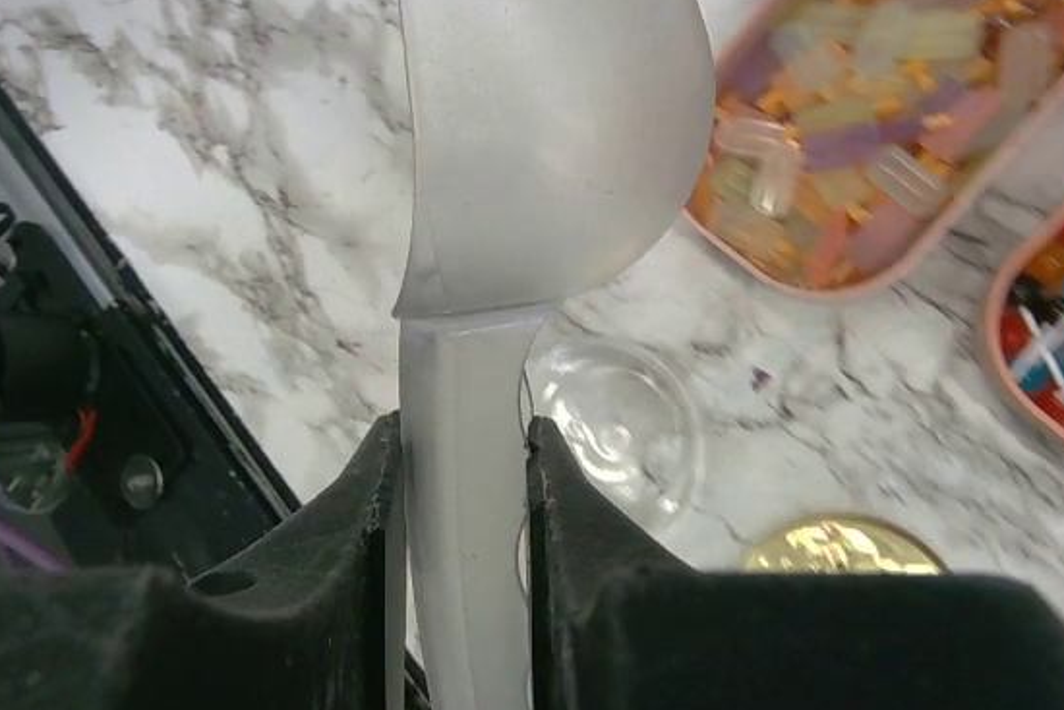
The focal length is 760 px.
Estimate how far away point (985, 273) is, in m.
0.283
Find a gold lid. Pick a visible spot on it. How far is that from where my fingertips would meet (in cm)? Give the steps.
Where the fingertips would meet: pixel (481, 434), depth ≈ 14.9 cm
Gold lid: pixel (842, 542), depth ≈ 28.8 cm
Ahead = object depth − fingertip depth = 28.8 − 14.9 = 13.9 cm
Right of the fingertips ≈ 13.2 cm
Down from the fingertips ≈ 6.0 cm
Total distance = √(ahead² + right² + down²) = √(13.9² + 13.2² + 6.0²) = 20.1 cm
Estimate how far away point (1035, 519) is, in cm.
27.3
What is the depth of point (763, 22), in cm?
28.3
